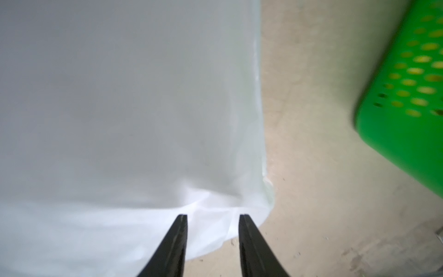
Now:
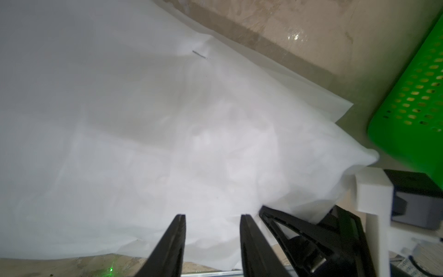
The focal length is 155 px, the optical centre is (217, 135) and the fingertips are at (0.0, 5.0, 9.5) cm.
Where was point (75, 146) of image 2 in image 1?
out of view
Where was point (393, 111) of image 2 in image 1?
[389, 95]
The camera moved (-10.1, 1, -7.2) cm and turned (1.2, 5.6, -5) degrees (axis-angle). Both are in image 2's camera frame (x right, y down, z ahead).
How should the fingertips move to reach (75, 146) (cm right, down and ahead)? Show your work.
Match in image 1: out of view, so can't triangulate
Depth by eye ≈ 14.5 cm
Right of the camera = (x - centre x) * depth / focal length = (75 - 217) * 14.5 / 155 = -13.3 cm
Down from the camera = (y - centre y) * depth / focal length = (146 - 135) * 14.5 / 155 = 1.0 cm
Offset = (right, down, depth) - fingertips = (-13.3, 1.0, 14.5) - (0.0, 5.0, 9.5) = (-13.3, -4.0, 5.0) cm
Is that point where the fingertips would close? no
